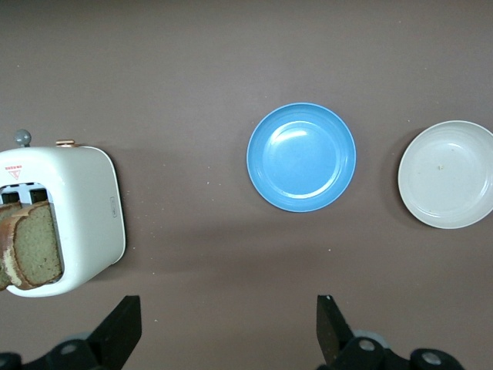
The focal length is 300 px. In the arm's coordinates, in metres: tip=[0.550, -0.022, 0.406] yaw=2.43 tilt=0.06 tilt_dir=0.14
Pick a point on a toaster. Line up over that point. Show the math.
Toaster: pixel (71, 175)
Where the gripper would land: (252, 191)
Error right in the image ≈ -0.262 m
Error up in the image ≈ 0.048 m
Image right, in the arm's axes = (cos(yaw), sin(yaw)) = (cos(2.43), sin(2.43)) = (-0.757, 0.653)
Image up, in the arm's axes = (-sin(yaw), cos(yaw)) = (-0.653, -0.757)
Move = error right * image right + error up * image up = -0.262 * (-0.757, 0.653) + 0.048 * (-0.653, -0.757) = (0.167, -0.207) m
Goal = tip + move = (0.550, -0.022) + (0.167, -0.207) = (0.717, -0.229) m
Distance to move = sqrt(0.167^2 + (-0.207)^2) = 0.266 m
Lined up to begin with (within 0.02 m)? 0.266 >= 0.02, so no
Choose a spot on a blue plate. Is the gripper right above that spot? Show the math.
Blue plate: pixel (302, 148)
Where the gripper would land: (252, 191)
Error right in the image ≈ 0.094 m
Error up in the image ≈ 0.081 m
Image right, in the arm's axes = (cos(yaw), sin(yaw)) = (cos(2.43), sin(2.43)) = (-0.757, 0.653)
Image up, in the arm's axes = (-sin(yaw), cos(yaw)) = (-0.653, -0.757)
Move = error right * image right + error up * image up = 0.094 * (-0.757, 0.653) + 0.081 * (-0.653, -0.757) = (-0.124, 0.000) m
Goal = tip + move = (0.550, -0.022) + (-0.124, 0.000) = (0.426, -0.022) m
Distance to move = sqrt((-0.124)^2 + 0.000^2) = 0.124 m
Lined up (within 0.02 m)? 0.124 >= 0.02, so no
